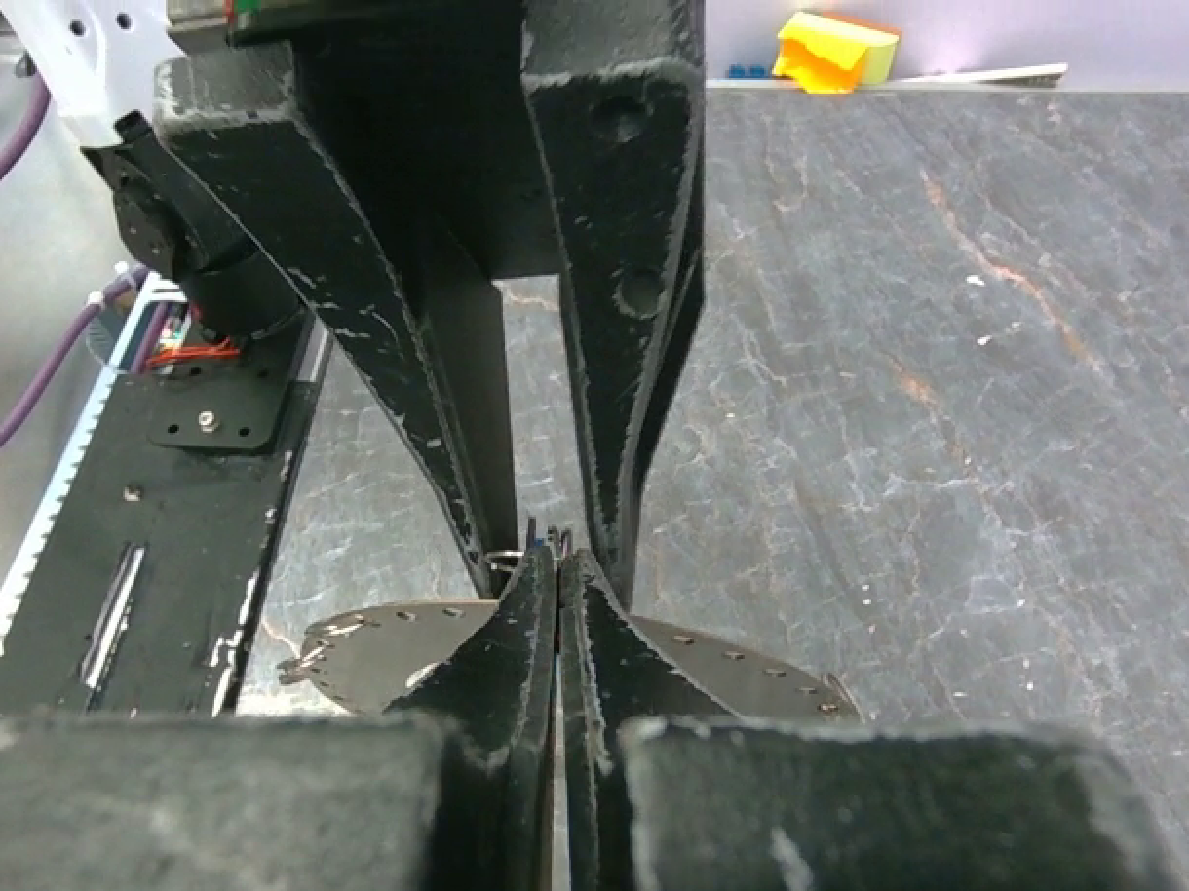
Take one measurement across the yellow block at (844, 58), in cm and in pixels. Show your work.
Actual size ≈ 8.3 cm
Endpoints: (782, 44), (890, 69)
Size in the image = √((890 − 782)² + (69 − 44)²) = 111 px
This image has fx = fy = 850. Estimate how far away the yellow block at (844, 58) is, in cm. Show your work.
Depth = focal length × actual size ÷ size in the image = 850 × 8.3 ÷ 111 = 63.6 cm
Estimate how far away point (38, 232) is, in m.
0.555
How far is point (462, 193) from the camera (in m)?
0.153
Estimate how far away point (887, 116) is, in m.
0.587
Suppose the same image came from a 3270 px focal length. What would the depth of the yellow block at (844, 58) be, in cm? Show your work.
Depth = focal length × actual size ÷ size in the image = 3270 × 8.3 ÷ 111 = 244.5 cm
